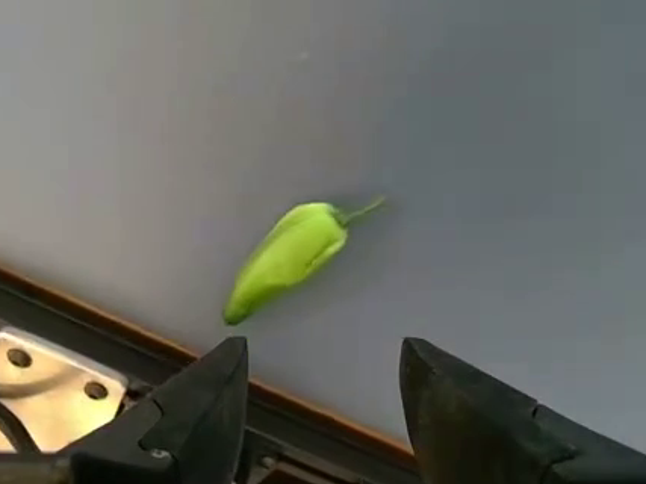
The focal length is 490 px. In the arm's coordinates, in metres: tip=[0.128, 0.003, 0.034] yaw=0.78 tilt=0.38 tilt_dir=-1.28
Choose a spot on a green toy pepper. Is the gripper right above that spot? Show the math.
Green toy pepper: pixel (292, 259)
Where the gripper would land: (328, 253)
Gap right in the picture ≈ -0.010 m
Gap up in the picture ≈ -0.003 m
Picture right, in the arm's axes = (cos(yaw), sin(yaw)) = (cos(0.78), sin(0.78)) = (0.711, 0.703)
Picture up, in the arm's axes = (-sin(yaw), cos(yaw)) = (-0.703, 0.711)
Move = gap right × picture right + gap up × picture up = -0.010 × (0.711, 0.703) + (-0.003) × (-0.703, 0.711) = (-0.005, -0.009) m
New position = tip + move = (0.128, 0.003) + (-0.005, -0.009) = (0.123, -0.006) m
Distance to move = √((-0.005)² + (-0.009)²) = 0.010 m
Lined up (within 0.02 m)? 0.010 < 0.02, so yes
